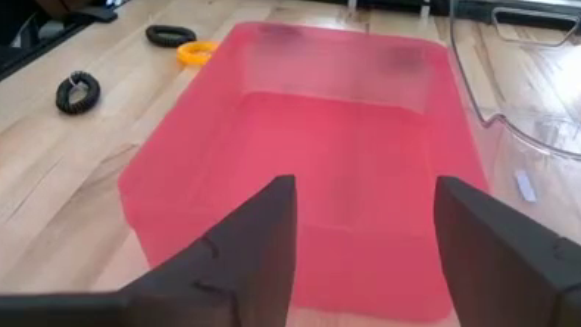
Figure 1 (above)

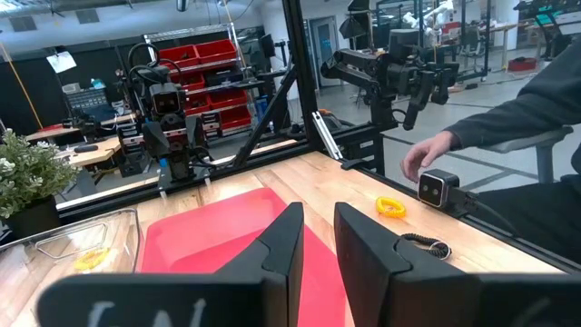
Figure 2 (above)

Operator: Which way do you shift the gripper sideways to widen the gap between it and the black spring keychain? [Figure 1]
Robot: Right
